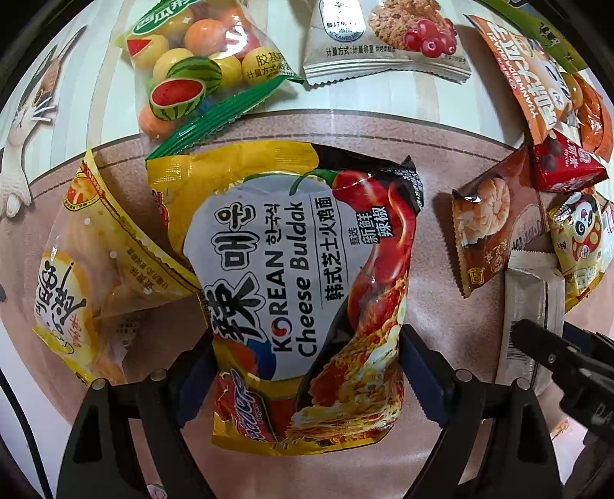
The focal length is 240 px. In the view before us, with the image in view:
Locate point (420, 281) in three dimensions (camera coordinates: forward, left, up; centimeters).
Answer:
(13.6, -7.2, -1.4)

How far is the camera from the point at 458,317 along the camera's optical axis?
0.473 feet

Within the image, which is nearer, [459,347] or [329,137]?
[329,137]

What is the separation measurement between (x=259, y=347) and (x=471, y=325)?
16.0 centimetres

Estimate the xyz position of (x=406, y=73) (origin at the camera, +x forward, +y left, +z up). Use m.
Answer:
(0.104, -0.063, 0.118)

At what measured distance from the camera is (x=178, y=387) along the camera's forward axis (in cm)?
6.7

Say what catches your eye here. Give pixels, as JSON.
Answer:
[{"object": "yellow cake bag", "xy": [96, 276]}, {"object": "fruit candy bag", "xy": [191, 73]}, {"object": "noodle packet", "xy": [307, 276]}, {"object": "brown cracker packet", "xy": [487, 227]}, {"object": "bed blanket", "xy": [433, 329]}, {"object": "cranberry cookie packet", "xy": [383, 42]}]

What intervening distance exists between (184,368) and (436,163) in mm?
172

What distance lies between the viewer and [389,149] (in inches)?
4.71

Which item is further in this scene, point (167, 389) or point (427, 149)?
point (427, 149)

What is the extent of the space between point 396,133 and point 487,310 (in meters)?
0.151

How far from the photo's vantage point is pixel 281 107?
111 millimetres

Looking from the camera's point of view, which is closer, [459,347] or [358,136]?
[358,136]

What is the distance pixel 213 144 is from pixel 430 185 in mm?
131

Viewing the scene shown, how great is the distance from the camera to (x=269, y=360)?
8.8cm

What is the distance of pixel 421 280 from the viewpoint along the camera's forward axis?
136 millimetres

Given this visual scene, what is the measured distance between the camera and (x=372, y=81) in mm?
107

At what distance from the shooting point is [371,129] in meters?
0.117
